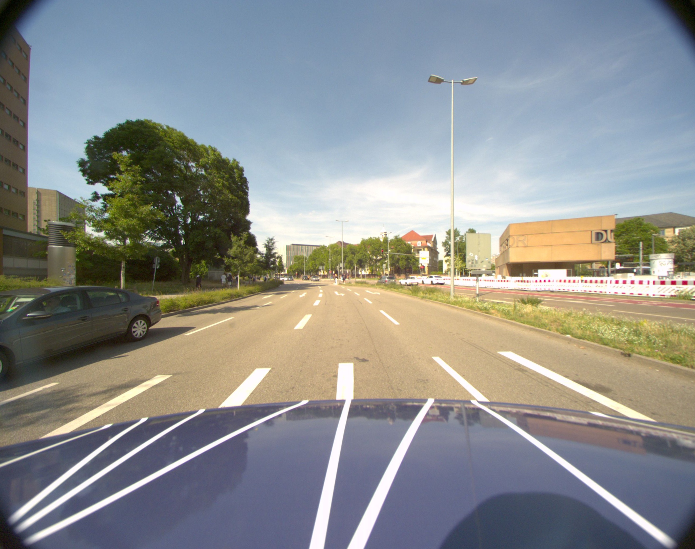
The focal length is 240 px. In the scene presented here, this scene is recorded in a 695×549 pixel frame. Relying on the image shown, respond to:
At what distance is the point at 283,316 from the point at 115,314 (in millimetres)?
5450

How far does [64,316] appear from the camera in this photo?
4.97 meters

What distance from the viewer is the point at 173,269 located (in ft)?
118

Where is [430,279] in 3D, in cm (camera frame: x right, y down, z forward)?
(1220, 43, 3661)

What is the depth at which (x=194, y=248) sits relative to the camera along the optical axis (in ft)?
89.0

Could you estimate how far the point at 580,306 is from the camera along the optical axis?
11729 millimetres

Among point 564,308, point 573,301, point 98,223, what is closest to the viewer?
point 98,223

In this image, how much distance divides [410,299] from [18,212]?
5825 centimetres

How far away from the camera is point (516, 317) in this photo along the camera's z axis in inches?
329

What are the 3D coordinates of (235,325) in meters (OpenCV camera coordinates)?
(-4.05, 1.73, 8.74)

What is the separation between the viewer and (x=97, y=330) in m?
5.14

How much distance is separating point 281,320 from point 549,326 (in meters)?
8.41

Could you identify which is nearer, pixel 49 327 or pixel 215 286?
pixel 49 327

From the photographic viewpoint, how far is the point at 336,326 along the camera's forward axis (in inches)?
321

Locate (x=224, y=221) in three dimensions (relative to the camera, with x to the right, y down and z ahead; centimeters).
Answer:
(-1432, -645, 2804)

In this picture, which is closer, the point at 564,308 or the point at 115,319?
the point at 115,319

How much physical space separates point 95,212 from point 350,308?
10.4 m

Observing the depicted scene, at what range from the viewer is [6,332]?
383 centimetres

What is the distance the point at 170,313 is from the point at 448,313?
39.9ft

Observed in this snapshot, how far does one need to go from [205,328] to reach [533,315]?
11139 mm

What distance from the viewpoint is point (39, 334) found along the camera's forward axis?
165 inches

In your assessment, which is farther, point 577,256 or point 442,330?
point 577,256

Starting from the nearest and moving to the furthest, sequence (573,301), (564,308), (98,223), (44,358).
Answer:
(44,358), (98,223), (564,308), (573,301)
